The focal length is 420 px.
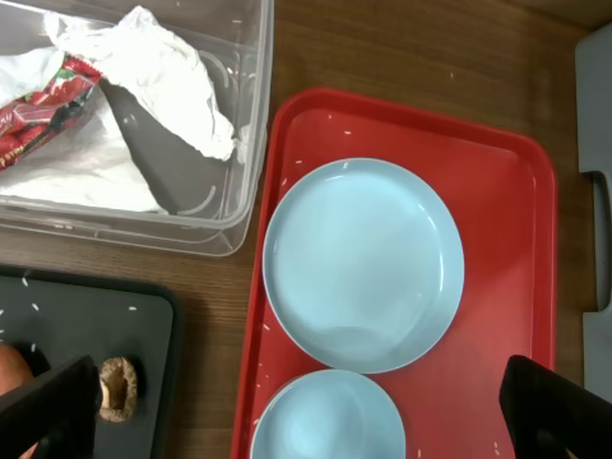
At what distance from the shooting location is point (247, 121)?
355 millimetres

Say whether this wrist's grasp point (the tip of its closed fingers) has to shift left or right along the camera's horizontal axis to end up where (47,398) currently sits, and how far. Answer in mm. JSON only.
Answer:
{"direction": "left", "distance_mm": 47}

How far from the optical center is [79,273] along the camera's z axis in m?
0.317

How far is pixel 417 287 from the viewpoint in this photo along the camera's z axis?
1.252 feet

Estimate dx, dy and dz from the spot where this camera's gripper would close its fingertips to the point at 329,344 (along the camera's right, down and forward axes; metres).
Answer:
(0.021, 0.064, 0.255)

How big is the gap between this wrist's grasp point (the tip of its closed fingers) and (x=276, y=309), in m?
0.244

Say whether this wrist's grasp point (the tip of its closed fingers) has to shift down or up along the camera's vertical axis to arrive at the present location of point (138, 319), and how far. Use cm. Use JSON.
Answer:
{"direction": "down", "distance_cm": 3.7}

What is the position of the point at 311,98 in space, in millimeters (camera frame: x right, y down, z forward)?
(5, -118, 373)

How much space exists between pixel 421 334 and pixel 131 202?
264 mm

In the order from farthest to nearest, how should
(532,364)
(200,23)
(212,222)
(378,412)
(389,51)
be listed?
(389,51)
(200,23)
(378,412)
(212,222)
(532,364)

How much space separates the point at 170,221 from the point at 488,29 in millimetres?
400

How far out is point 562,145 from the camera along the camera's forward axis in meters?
0.456

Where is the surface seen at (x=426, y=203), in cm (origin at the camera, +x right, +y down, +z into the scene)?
(11.1, -2.4, 38.4)

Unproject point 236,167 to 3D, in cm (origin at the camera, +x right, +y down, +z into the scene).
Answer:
(-5.9, -5.2, 34.9)

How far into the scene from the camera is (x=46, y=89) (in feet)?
0.987

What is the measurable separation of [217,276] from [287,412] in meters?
0.125

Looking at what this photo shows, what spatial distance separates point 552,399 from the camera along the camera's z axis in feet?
0.251

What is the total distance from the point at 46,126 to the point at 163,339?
17.7 centimetres

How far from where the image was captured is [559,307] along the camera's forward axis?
0.426m

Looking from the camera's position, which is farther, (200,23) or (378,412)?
(200,23)

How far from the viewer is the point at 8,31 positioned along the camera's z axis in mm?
325

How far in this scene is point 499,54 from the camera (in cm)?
45.1

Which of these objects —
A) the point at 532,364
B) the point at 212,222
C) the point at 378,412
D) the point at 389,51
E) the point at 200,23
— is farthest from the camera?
the point at 389,51

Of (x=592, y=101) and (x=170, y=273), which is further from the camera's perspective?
(x=592, y=101)

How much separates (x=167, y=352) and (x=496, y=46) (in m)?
0.454

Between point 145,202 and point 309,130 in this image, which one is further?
point 309,130

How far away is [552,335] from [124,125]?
0.437m
